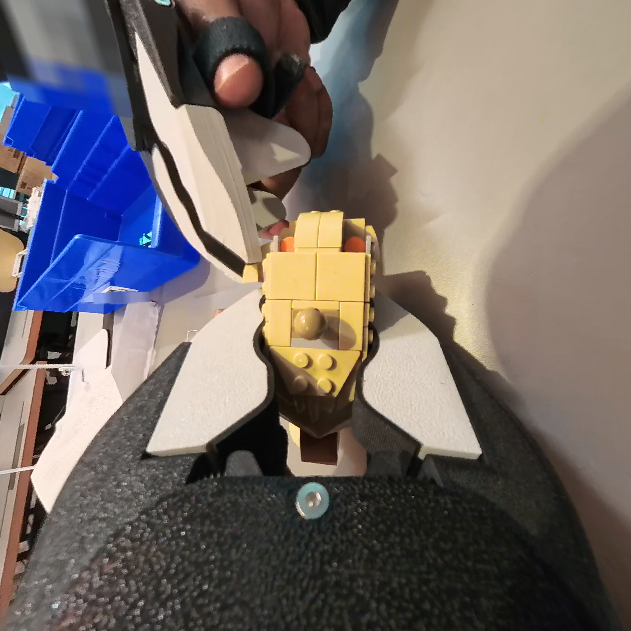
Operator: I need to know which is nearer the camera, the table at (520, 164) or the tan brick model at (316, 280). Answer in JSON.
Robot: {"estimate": "tan brick model"}
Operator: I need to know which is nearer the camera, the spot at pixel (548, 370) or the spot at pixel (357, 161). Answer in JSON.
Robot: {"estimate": "spot at pixel (548, 370)"}
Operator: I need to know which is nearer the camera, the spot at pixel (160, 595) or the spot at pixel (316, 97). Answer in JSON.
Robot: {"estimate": "spot at pixel (160, 595)"}
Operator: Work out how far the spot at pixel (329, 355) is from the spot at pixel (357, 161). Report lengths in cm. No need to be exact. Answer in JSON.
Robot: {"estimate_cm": 16}
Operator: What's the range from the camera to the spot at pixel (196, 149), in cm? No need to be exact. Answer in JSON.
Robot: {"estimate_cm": 10}
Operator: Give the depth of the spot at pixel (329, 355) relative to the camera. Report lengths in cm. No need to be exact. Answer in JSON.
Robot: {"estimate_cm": 9}
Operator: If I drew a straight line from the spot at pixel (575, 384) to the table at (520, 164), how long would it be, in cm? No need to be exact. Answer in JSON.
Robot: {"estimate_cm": 10}
